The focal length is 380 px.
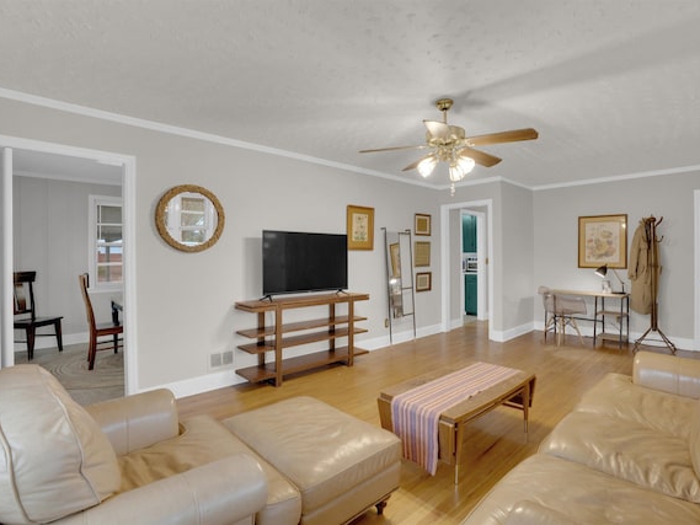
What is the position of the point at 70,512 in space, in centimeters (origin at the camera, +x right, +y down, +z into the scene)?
(-73, 66, 100)

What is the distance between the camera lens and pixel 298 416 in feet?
6.44

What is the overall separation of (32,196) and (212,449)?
17.7ft

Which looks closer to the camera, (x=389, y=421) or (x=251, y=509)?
(x=251, y=509)

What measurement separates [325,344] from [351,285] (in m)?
0.80

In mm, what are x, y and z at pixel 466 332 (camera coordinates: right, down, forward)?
(1892, 1132, 6032)

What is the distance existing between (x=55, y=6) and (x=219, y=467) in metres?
2.16

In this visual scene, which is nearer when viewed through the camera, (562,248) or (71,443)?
(71,443)

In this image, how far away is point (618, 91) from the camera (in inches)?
103

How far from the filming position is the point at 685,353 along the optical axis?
467 centimetres

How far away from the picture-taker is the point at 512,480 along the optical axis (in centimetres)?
139

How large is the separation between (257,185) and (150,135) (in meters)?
1.04

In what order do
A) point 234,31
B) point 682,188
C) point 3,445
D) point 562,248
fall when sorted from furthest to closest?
point 562,248, point 682,188, point 234,31, point 3,445

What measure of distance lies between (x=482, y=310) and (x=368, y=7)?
6257 millimetres

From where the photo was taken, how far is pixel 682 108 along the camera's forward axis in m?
2.87

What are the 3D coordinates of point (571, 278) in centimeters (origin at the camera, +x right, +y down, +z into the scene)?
(345, 25, 578)

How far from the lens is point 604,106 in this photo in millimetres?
2858

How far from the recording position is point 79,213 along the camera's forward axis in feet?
18.1

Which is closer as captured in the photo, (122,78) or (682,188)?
(122,78)

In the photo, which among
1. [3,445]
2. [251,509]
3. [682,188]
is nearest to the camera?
[3,445]

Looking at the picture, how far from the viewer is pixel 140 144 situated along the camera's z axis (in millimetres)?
3200

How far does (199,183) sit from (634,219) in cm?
565

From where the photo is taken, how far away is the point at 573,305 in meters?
5.04
